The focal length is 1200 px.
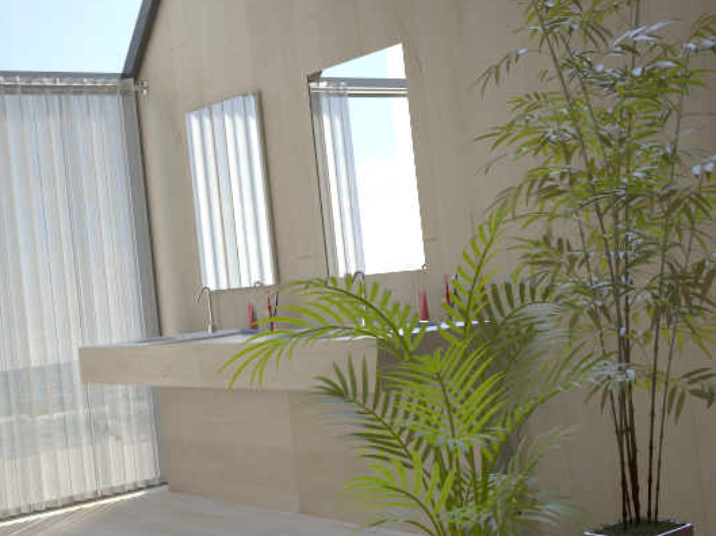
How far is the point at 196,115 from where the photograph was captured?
19.0ft

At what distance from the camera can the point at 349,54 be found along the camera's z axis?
4.81 meters

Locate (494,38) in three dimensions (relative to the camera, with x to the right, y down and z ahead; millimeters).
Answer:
(475, -798, 4124)

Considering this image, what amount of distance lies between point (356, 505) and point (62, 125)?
2517mm

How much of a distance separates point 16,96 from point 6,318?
106cm

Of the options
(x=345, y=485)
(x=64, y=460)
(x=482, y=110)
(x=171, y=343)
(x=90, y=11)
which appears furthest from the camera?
(x=90, y=11)

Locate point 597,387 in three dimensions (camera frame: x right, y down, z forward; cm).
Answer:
(59, 29, 291)

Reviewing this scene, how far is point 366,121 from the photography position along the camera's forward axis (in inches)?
188

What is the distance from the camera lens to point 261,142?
5.37m

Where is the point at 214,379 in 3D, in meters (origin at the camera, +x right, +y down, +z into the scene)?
(-0.57, 0.44, 4.83)

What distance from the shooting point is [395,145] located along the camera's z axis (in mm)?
4625

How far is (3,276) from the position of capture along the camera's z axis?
19.0ft

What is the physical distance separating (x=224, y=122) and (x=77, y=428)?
166 centimetres

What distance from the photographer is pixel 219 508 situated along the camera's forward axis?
5489 millimetres

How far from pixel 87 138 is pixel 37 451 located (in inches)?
60.7

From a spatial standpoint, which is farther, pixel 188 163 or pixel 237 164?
pixel 188 163

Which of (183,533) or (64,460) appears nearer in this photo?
(183,533)

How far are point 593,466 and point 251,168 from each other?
226 centimetres

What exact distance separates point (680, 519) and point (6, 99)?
151 inches

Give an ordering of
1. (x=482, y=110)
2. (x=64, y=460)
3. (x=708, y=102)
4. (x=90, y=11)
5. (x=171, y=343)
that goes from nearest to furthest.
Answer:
(x=708, y=102) < (x=482, y=110) < (x=171, y=343) < (x=64, y=460) < (x=90, y=11)

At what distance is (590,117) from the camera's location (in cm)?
319

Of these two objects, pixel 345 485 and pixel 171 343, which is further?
pixel 171 343

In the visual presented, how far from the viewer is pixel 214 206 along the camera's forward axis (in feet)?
18.8
